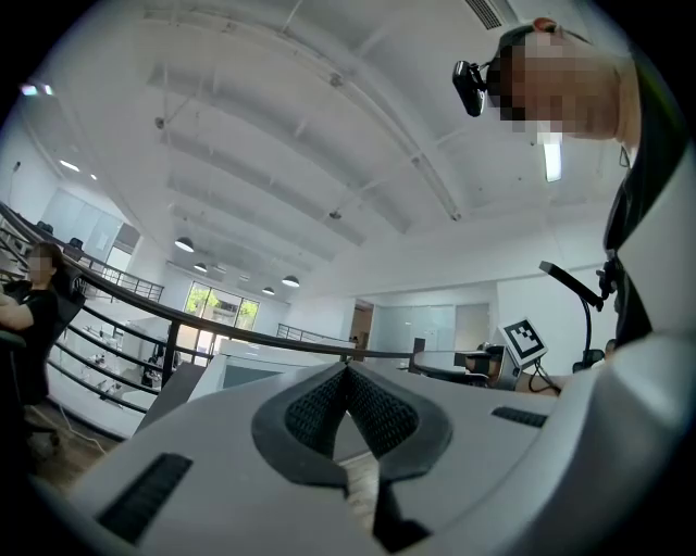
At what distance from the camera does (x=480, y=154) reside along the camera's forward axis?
1514 mm

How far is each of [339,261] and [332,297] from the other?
1.09 metres

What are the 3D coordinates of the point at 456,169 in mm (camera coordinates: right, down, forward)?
(1567, -1588, 1852)

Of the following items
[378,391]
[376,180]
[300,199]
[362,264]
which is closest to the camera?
[378,391]

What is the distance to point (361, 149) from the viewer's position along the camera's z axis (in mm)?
2075

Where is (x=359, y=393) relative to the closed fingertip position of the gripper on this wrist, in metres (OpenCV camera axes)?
(-0.001, 0.015, -0.023)

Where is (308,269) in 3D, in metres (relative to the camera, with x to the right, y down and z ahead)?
(-1.400, -0.362, 5.828)

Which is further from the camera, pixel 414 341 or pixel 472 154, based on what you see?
pixel 414 341

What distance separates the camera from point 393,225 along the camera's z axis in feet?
10.76

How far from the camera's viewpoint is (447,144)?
1.56 metres

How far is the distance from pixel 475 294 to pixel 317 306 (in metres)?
4.54

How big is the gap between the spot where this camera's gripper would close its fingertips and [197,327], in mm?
1278

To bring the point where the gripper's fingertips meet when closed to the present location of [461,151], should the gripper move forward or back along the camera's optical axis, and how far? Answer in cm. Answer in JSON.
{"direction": "forward", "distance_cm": 146.7}

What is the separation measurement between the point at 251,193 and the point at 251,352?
391.9 cm

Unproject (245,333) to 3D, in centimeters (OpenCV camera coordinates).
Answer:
(-72.6, 38.7, 103.5)

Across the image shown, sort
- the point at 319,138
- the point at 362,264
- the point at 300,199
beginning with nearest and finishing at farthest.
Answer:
the point at 319,138
the point at 300,199
the point at 362,264

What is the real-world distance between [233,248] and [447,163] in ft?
19.70

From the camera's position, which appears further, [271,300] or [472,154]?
[271,300]

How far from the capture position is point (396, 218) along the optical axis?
3.27 meters

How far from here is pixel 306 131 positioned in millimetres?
1901

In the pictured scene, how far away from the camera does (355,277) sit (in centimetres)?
418.5

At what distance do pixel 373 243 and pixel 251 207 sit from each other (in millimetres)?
3226

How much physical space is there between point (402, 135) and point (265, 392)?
2.48 metres

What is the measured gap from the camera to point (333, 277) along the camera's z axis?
4.82m

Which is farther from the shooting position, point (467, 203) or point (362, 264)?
point (362, 264)

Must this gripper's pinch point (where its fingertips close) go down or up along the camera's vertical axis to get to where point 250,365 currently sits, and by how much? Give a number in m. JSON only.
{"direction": "down", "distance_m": 0.231}

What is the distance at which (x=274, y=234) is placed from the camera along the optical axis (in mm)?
4184
